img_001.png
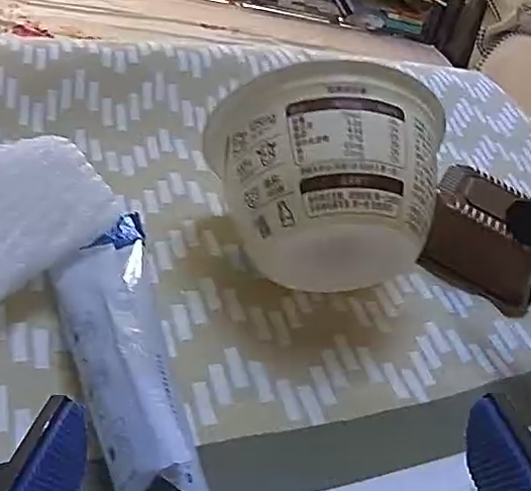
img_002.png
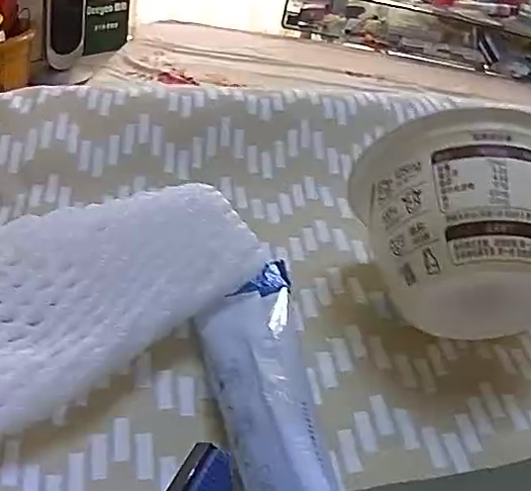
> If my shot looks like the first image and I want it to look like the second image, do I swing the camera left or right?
left
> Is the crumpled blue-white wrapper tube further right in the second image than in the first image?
yes
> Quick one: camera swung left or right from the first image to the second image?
left
